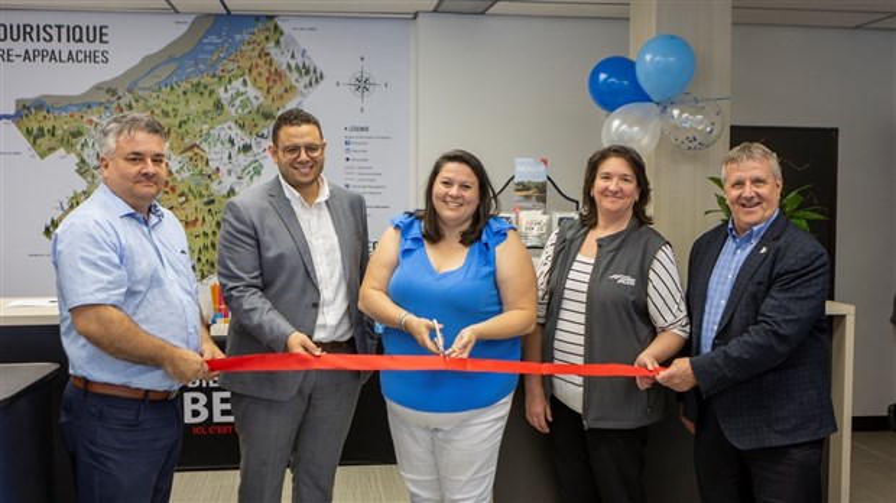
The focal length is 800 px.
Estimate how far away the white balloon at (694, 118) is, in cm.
415.6
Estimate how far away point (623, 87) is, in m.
4.26
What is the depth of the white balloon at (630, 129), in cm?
400.0
